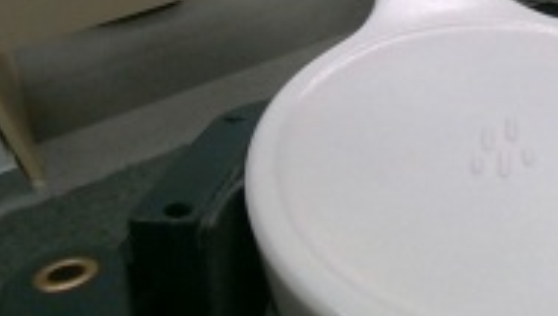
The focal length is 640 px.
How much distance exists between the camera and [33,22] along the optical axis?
1508mm

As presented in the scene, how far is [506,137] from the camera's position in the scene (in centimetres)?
8.0

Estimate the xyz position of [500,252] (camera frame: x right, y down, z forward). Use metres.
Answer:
(0.024, 0.011, 0.068)

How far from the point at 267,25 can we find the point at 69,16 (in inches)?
28.85

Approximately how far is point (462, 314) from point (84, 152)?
178.5 centimetres

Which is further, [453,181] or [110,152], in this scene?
[110,152]

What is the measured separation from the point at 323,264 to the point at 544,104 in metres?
0.038

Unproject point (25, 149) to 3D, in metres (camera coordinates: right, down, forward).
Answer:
(-0.575, -0.026, 1.650)

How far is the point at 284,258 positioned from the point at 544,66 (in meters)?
0.047

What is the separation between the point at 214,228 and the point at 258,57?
1.936 m

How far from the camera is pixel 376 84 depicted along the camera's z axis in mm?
91

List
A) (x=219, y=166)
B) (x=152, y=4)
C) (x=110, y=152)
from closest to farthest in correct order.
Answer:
1. (x=219, y=166)
2. (x=152, y=4)
3. (x=110, y=152)

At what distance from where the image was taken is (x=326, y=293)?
0.068m

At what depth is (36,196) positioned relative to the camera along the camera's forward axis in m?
1.682

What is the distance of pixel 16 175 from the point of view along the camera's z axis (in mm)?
1666

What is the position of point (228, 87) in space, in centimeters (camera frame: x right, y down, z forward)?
(-13.4, -20.4, 189.1)

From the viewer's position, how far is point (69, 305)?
74 millimetres

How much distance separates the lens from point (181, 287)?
3.23 inches

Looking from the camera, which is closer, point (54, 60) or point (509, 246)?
point (509, 246)

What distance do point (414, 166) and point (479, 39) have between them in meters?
0.029

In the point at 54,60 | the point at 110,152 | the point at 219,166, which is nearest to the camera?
the point at 219,166

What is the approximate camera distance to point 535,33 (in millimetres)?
95
